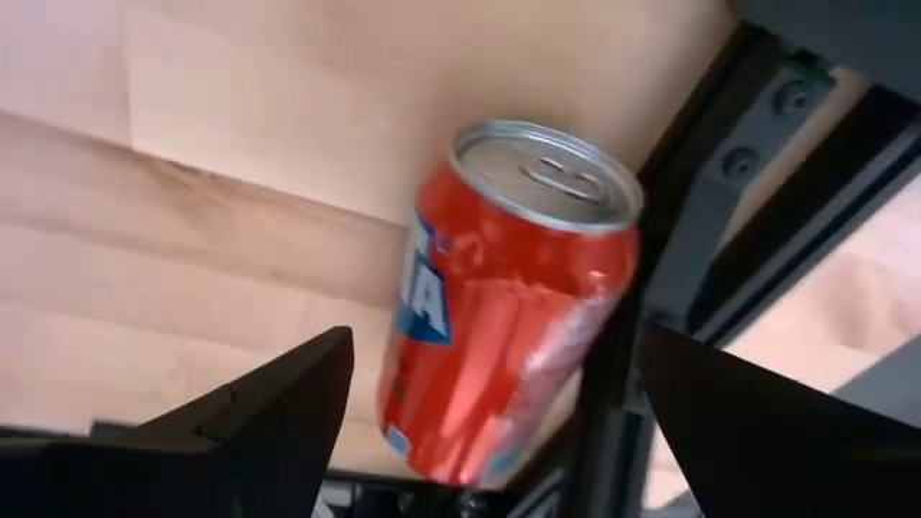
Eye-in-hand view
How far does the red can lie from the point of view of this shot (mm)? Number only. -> 116
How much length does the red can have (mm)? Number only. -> 115
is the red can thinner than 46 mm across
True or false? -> False.
